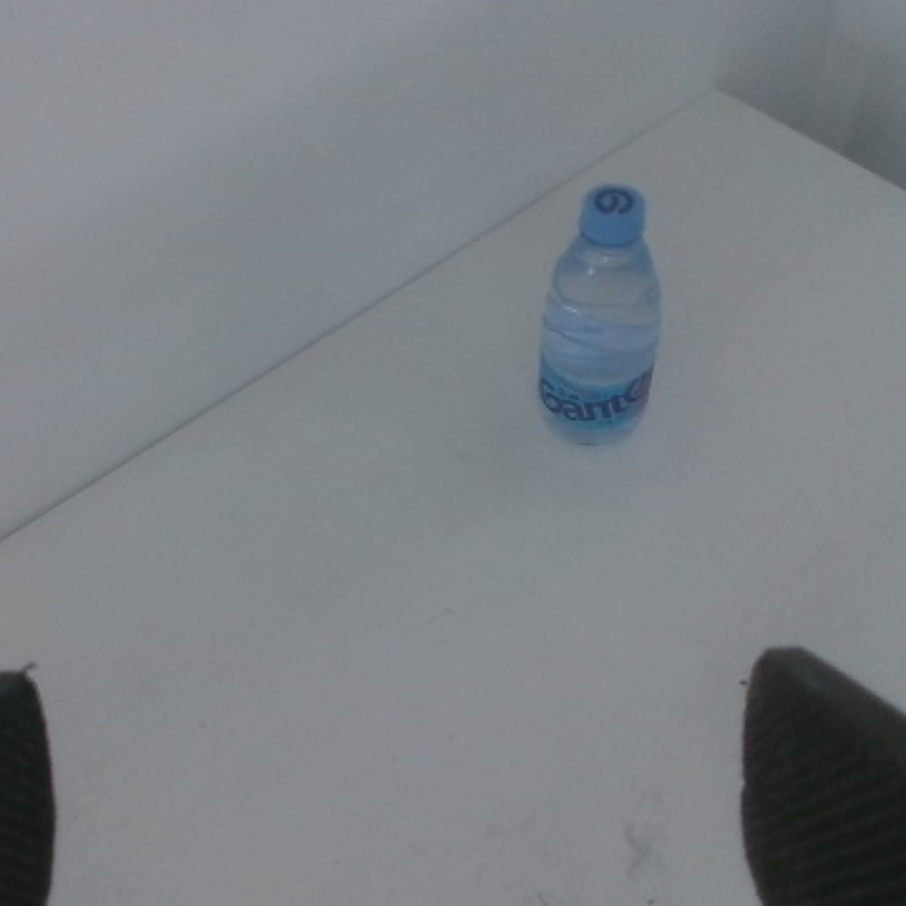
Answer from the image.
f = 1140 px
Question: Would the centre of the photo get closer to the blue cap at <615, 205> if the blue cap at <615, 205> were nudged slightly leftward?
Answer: yes

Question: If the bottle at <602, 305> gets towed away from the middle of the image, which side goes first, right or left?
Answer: right

